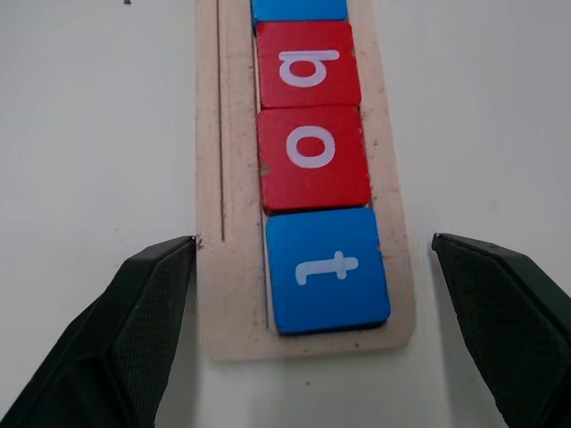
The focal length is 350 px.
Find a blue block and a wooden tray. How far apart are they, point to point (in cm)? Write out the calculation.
Blue block: at (324, 254), depth ≈ 9.3 cm
Wooden tray: at (236, 325), depth ≈ 9.4 cm
Offset in the image plane ≈ 3.0 cm
Depth offset = 9.4 - 9.3 = 0.1 cm
Straight-line distance = sqrt(offset in the image plane^2 + depth offset^2) = sqrt(3.0^2 + 0.1^2) = 3.0 cm
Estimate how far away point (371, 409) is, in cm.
9.7
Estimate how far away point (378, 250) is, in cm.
9.4
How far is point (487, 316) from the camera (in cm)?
7.6
